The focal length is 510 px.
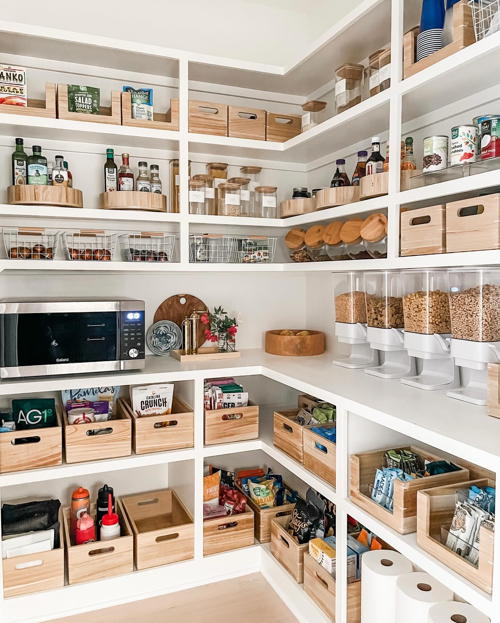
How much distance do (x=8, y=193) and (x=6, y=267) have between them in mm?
330

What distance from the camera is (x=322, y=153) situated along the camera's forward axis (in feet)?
8.54

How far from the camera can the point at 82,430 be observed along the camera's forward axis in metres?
2.07

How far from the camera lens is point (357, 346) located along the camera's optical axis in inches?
92.0

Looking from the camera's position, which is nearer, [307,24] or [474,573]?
[474,573]

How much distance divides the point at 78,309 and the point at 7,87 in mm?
943

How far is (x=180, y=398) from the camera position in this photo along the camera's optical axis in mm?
2412

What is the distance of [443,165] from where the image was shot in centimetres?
168

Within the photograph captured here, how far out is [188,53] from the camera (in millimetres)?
2275

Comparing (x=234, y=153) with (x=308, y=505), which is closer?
(x=308, y=505)

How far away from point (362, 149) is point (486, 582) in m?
1.83

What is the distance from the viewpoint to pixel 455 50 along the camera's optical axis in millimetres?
1526

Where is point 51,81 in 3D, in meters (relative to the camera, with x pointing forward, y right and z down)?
(2.37, -0.91, -1.06)

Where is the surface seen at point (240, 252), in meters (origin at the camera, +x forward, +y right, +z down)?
(2.49, -0.05, -0.28)

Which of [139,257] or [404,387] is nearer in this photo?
[404,387]

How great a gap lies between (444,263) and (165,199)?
129 cm

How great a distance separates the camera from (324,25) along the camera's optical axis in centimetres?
270

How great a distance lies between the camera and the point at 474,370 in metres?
1.68

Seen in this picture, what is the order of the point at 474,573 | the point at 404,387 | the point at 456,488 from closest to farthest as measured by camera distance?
1. the point at 474,573
2. the point at 456,488
3. the point at 404,387

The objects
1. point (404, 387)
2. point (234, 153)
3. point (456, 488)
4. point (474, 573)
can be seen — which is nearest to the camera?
point (474, 573)

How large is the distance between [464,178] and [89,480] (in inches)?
82.5

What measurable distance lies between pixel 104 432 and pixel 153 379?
293 millimetres

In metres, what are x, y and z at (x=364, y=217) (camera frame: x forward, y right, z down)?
(2.22, 0.49, -0.40)
